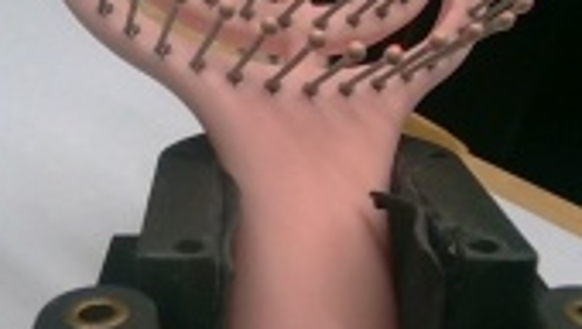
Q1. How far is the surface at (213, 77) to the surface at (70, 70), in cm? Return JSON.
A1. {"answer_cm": 38.2}

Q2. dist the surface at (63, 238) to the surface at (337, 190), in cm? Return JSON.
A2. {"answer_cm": 22.9}

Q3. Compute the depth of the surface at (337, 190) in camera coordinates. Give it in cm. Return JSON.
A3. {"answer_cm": 8.6}

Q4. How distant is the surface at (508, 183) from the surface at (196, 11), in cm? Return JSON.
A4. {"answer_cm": 46.0}

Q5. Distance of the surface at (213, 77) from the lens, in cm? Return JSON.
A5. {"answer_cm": 8.5}

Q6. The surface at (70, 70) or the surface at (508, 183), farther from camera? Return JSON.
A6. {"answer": "surface at (508, 183)"}

